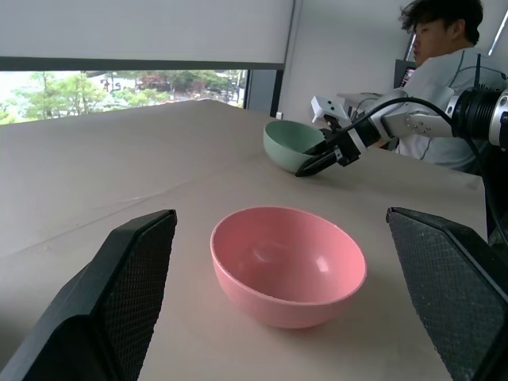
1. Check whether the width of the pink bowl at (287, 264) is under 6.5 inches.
Yep
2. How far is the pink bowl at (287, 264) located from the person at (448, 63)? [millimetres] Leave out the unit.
938
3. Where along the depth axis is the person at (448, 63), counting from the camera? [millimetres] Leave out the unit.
927
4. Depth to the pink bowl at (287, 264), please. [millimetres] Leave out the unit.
315
